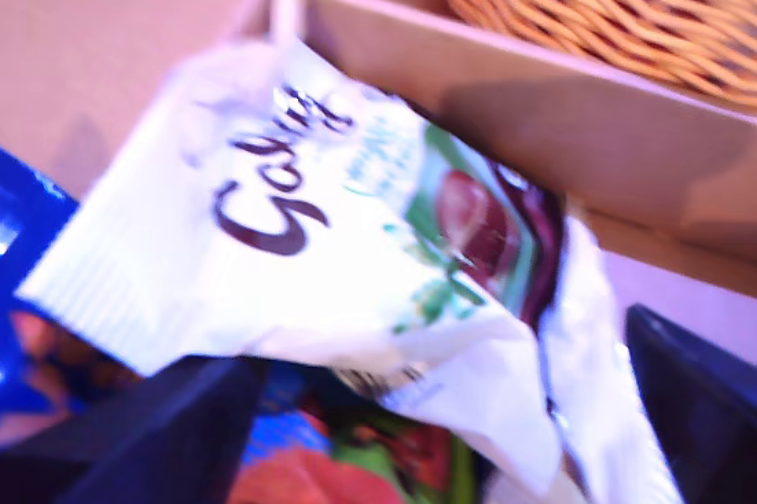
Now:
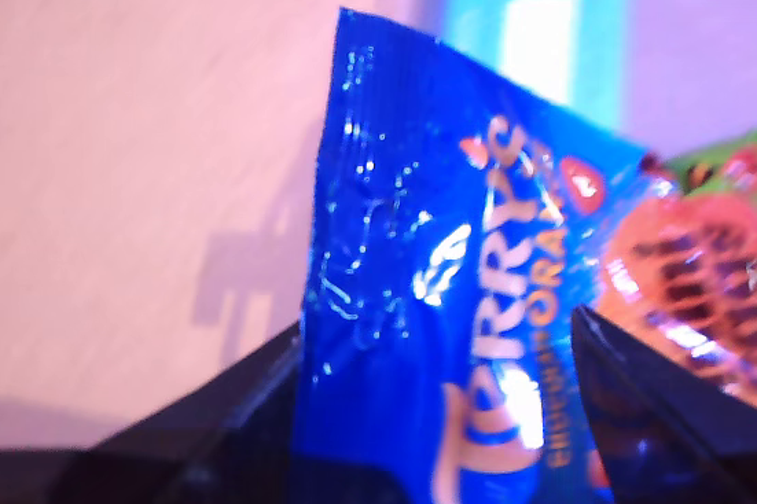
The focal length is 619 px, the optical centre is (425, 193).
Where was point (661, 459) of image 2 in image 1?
on the gripper
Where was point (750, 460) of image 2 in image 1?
on the gripper
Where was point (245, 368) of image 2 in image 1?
on the gripper
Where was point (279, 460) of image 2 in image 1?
on the gripper
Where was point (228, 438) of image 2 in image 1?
on the gripper
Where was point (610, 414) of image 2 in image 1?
on the gripper
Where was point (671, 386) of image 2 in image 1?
on the gripper
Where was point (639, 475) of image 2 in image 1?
on the gripper
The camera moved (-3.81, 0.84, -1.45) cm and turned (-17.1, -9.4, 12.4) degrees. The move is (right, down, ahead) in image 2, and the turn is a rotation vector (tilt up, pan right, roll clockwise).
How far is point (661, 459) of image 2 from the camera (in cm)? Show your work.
Match in image 1: it moves with the camera, so can't triangulate
Depth: about 9.2 cm
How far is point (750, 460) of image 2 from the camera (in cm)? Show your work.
Match in image 1: it moves with the camera, so can't triangulate
Depth: about 7.1 cm
